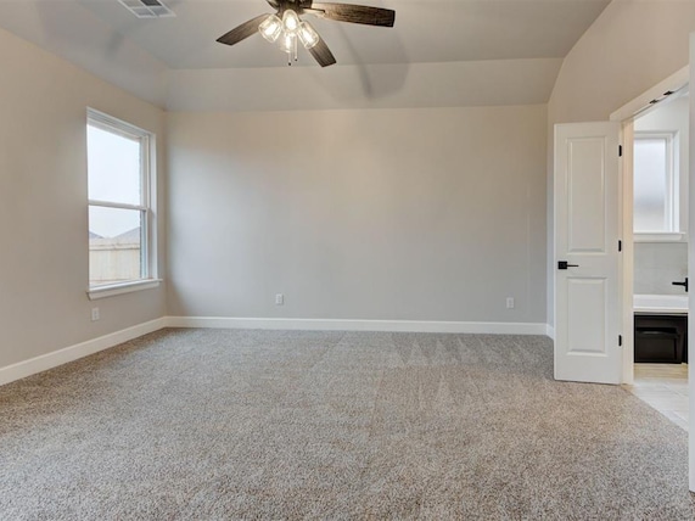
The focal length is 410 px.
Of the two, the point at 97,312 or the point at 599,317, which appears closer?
the point at 599,317

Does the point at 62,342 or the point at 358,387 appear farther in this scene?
the point at 62,342

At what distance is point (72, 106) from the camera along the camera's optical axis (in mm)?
3789

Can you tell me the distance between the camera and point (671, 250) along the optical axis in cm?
467

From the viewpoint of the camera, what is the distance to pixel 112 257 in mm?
4488

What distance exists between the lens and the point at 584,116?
150 inches

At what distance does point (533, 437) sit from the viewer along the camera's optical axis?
2309 millimetres

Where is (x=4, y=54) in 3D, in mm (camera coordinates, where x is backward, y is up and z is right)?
(-3158, 1570, -2611)

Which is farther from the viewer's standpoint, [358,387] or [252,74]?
[252,74]

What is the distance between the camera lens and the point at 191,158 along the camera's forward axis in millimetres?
5245

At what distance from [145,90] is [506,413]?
481 cm

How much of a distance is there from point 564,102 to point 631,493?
3.79 meters

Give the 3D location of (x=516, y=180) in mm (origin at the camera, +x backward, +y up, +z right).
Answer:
(-4852, 934, 1981)

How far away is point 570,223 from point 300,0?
2.52 m

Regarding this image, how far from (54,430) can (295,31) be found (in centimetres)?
284

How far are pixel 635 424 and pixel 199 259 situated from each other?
15.4ft

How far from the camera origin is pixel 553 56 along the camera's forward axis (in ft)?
14.1

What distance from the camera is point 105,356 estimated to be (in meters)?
3.97

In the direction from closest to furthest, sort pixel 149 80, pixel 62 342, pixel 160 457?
1. pixel 160 457
2. pixel 62 342
3. pixel 149 80

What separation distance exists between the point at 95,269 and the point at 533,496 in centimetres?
424

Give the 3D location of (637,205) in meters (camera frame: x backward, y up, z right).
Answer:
(-4.94, 0.66, 3.46)

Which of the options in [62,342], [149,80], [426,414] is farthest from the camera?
[149,80]

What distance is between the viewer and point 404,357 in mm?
3952
